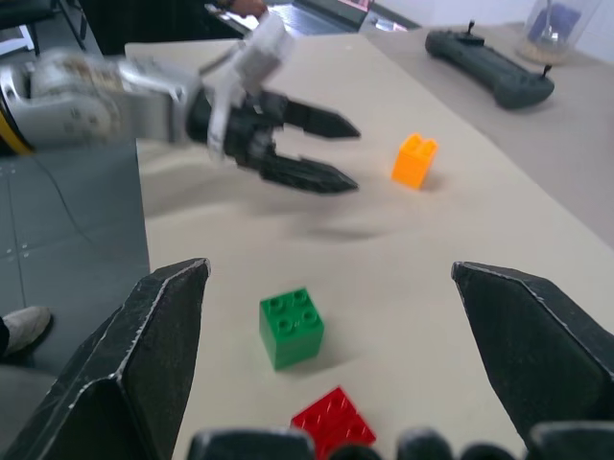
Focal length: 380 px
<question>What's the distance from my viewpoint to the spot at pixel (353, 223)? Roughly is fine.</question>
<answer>Approximately 13 in.</answer>
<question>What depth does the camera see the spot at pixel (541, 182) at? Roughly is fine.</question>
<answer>Maybe 16 in.</answer>
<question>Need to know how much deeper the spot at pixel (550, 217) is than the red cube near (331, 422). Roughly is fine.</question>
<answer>Around 7 in deeper.</answer>
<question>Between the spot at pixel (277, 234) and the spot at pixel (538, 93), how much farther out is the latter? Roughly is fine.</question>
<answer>That's about 8 in.</answer>
